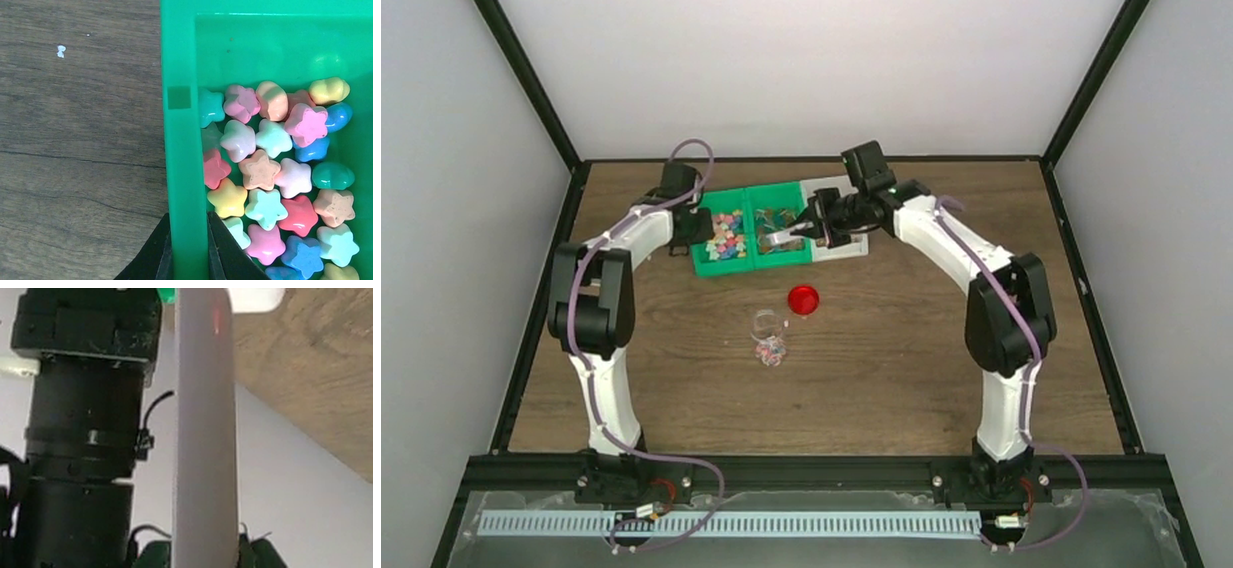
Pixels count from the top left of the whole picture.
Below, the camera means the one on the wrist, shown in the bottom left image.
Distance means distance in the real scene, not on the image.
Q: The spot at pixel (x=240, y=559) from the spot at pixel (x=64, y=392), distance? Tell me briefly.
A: Somewhere around 0.204 m.
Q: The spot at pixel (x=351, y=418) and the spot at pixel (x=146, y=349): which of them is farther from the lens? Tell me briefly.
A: It would be the spot at pixel (x=351, y=418).
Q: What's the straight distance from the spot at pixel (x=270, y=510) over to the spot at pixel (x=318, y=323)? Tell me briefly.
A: I'd say 0.350 m.
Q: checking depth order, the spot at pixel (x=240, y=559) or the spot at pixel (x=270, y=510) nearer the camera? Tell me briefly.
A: The spot at pixel (x=240, y=559) is closer to the camera.
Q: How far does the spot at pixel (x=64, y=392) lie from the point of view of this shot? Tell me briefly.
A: It's about 0.273 m away.
